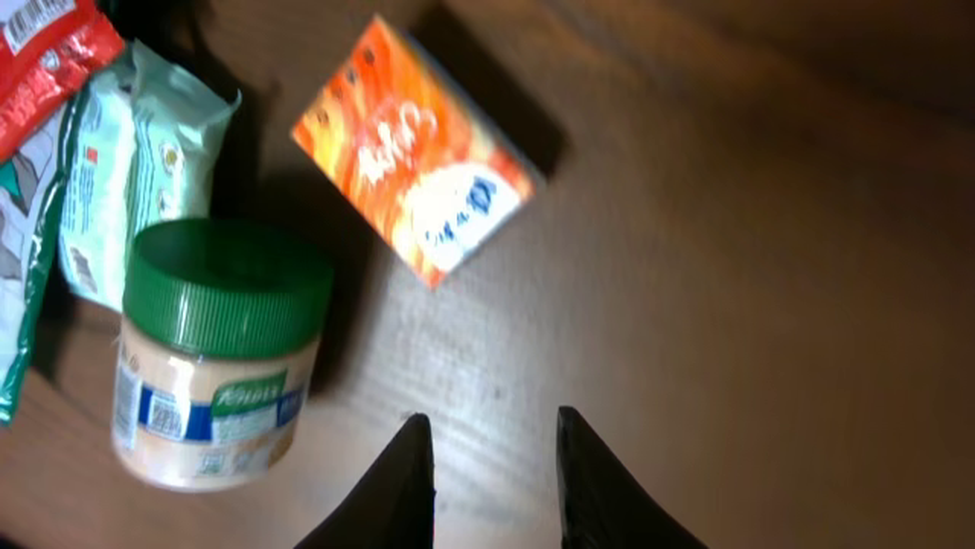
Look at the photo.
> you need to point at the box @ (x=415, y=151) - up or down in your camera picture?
To face the box @ (x=415, y=151) head-on, the arm should shift in its camera frame up.
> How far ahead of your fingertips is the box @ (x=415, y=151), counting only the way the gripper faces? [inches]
Projected onto the approach axis, the distance from the fingertips to the box @ (x=415, y=151) comes to 3.3 inches.
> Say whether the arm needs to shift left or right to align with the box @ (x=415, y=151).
Measured against the claw, the box @ (x=415, y=151) lies left.
